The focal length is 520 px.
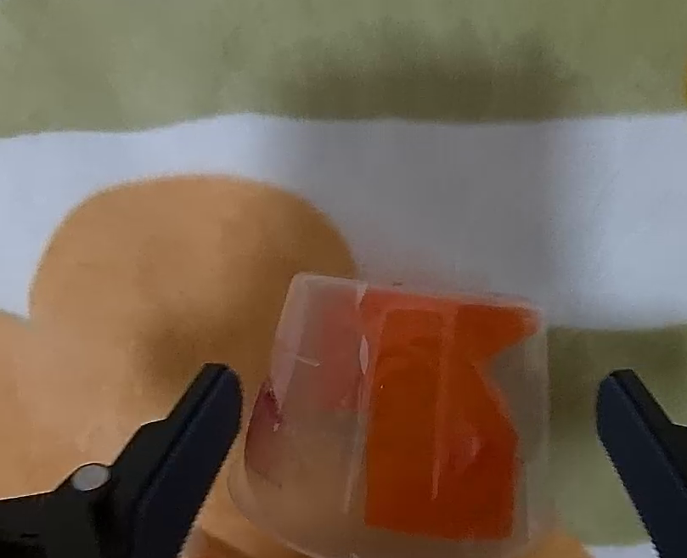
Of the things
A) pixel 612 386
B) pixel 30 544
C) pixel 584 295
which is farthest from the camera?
pixel 584 295

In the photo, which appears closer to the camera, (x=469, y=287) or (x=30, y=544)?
(x=30, y=544)

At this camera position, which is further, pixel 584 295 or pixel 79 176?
pixel 79 176

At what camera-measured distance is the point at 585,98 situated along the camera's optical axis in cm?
11.7

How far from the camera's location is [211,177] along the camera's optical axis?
0.449 ft

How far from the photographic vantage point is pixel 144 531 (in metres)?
0.073

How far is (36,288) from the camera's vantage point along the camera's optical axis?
145 millimetres

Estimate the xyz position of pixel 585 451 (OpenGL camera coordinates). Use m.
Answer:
(0.059, -0.044, -0.116)

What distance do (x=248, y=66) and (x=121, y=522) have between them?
0.117 m

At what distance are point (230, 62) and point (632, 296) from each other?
125 millimetres

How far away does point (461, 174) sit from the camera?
0.126 m

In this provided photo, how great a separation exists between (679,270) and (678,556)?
76 millimetres

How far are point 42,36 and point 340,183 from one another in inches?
4.97

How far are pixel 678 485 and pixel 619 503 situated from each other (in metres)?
0.056

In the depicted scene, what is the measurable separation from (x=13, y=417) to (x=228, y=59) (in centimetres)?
13.2

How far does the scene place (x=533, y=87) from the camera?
120 mm

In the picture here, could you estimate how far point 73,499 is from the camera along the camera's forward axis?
7.2 cm

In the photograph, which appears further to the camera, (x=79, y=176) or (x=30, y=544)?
(x=79, y=176)

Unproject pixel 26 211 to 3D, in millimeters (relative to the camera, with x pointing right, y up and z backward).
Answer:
(-104, 19, -148)

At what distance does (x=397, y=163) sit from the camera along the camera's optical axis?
0.423 feet

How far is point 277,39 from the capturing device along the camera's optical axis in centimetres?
13.5

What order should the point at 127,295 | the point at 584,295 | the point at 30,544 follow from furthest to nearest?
the point at 127,295, the point at 584,295, the point at 30,544

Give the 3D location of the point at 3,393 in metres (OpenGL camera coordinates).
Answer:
(-0.114, -0.039, -0.146)
